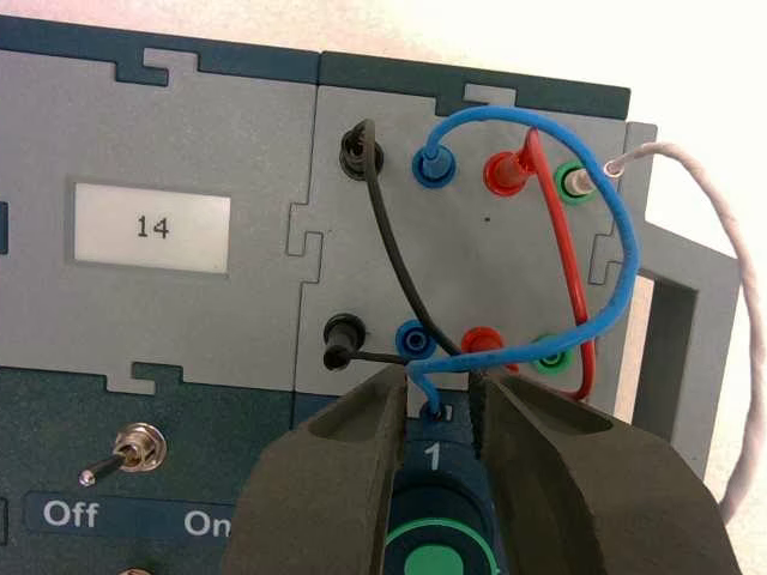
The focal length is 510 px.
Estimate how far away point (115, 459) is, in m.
0.16
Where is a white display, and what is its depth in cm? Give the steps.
Location: (150, 228)
Opposite edges: (74, 221), (228, 235)
Span in the image = √((228 − 74)² + (235 − 221)²) = 155 px
True span ≈ 4.9 cm
Depth = focal length × true span / span in the image = 510 × 4.9 / 155 = 16.1 cm
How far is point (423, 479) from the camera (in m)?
0.18
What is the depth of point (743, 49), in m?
0.19
